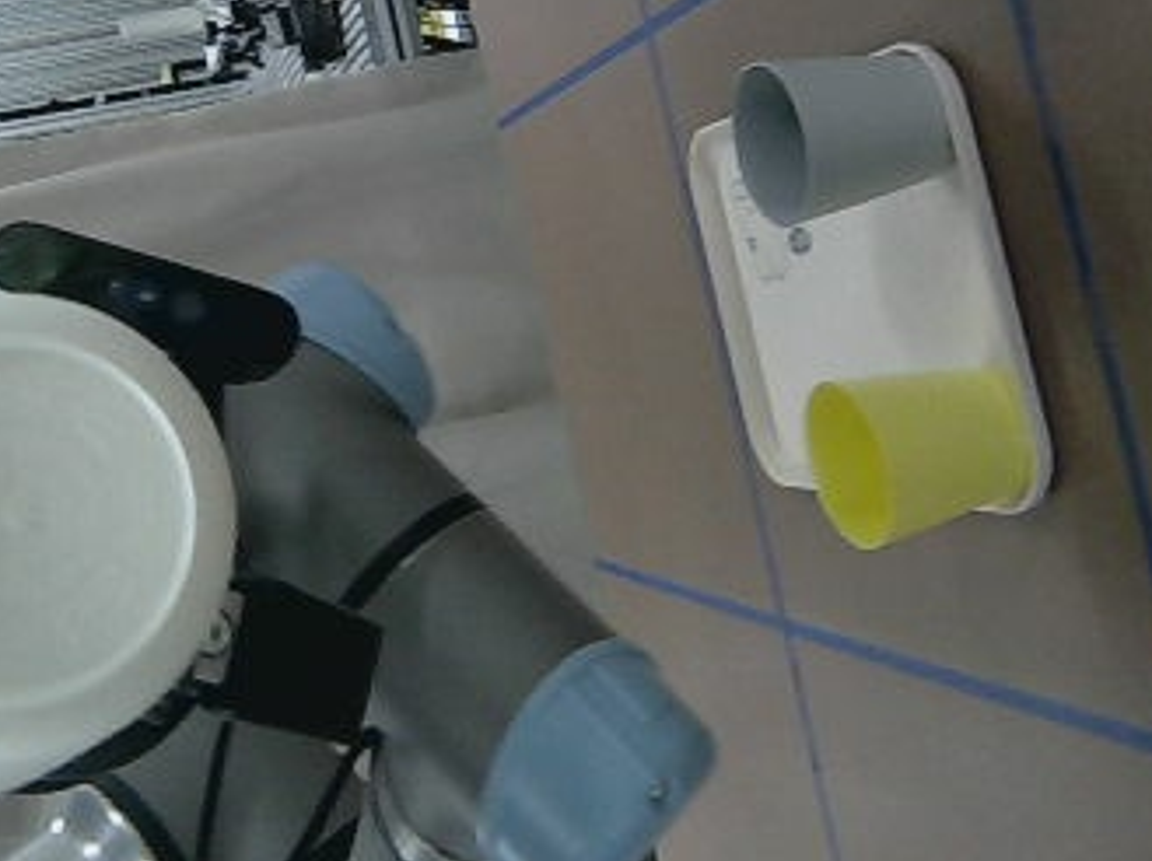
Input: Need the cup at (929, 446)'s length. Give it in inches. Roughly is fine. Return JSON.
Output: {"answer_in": 4}
